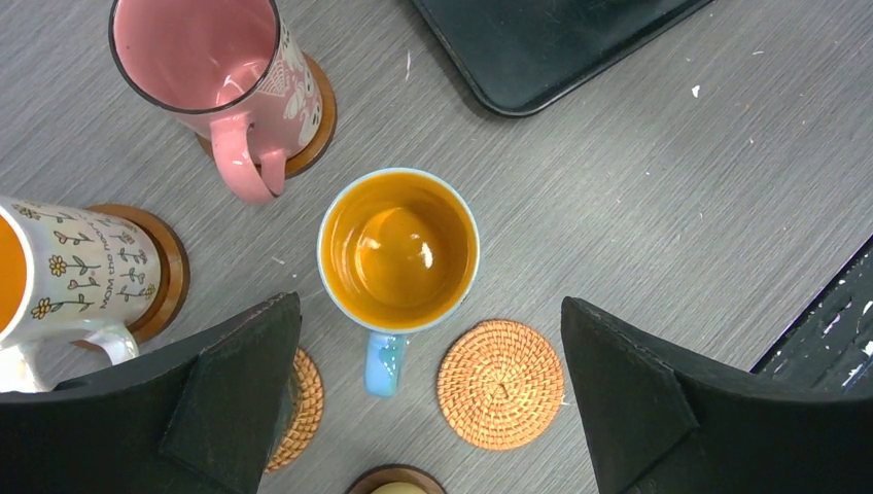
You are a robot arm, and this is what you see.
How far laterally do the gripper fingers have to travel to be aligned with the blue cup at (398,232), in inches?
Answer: Close to 1.0 inches left.
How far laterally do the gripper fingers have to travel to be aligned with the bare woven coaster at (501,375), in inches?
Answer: Close to 2.1 inches right.
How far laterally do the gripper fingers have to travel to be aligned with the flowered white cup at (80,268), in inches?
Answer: Close to 7.7 inches left.
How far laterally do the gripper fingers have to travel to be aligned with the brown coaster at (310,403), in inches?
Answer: Close to 3.7 inches left.
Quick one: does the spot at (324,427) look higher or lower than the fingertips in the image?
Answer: In the image, the spot at (324,427) appears lower than the fingertips.
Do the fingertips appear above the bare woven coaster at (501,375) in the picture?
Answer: Yes.
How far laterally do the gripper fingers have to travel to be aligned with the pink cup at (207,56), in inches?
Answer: Close to 5.9 inches left.
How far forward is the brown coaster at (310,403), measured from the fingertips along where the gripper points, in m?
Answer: Approx. 0.045 meters.
